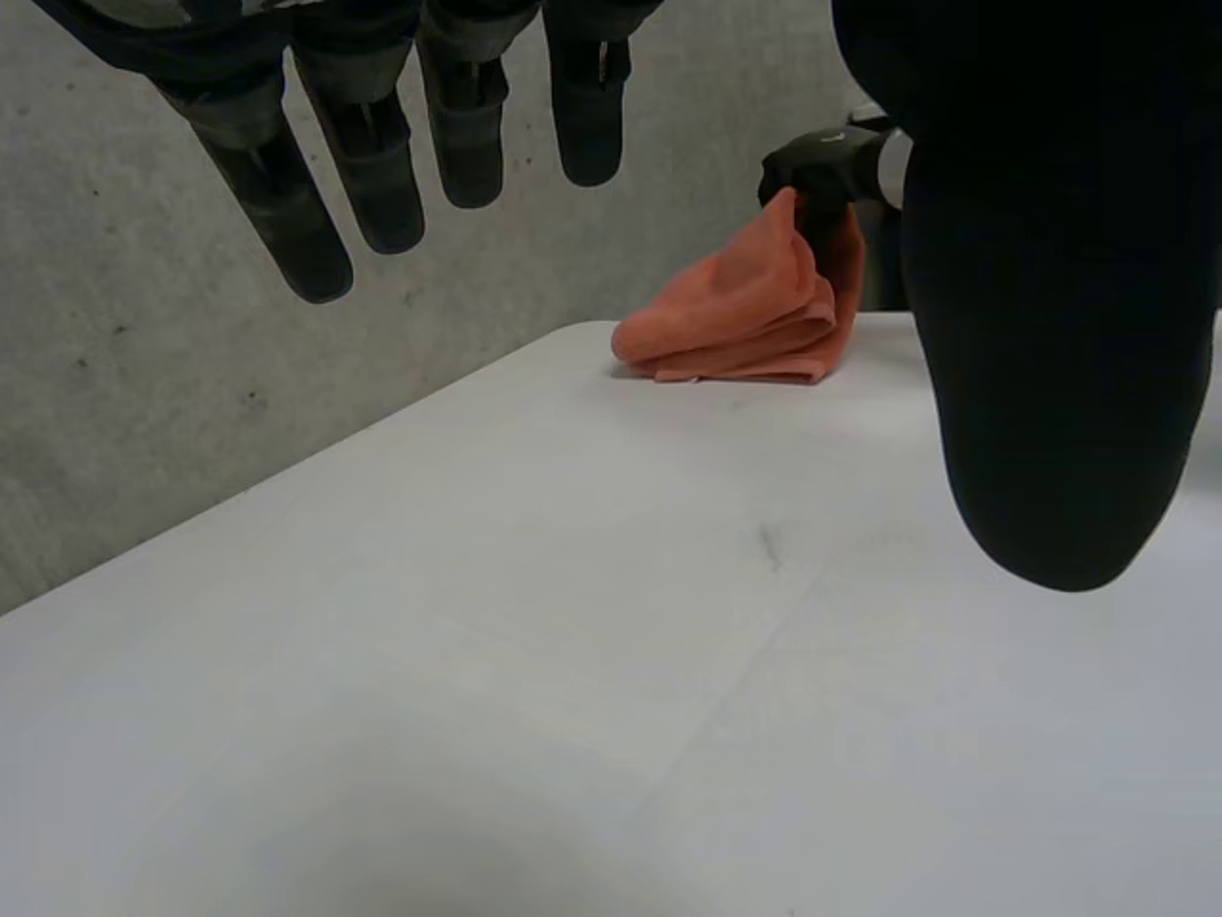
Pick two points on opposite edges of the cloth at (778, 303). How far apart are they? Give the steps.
Actual size ≈ 19.0 cm
Opposite edges: (685, 381), (861, 234)
Size in pixels = sqrt((861 - 685)^2 + (381 - 234)^2) = 229 px
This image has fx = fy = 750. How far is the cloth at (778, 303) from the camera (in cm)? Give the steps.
Distance from the camera = focal length * actual size / size in pixels = 750 * 19.0 / 229 = 62.2 cm
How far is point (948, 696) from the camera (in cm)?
29.5
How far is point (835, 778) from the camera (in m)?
0.272
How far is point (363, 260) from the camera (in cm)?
76.1
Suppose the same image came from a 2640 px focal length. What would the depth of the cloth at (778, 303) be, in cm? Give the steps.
Distance from the camera = focal length * actual size / size in pixels = 2640 * 19.0 / 229 = 219.0 cm
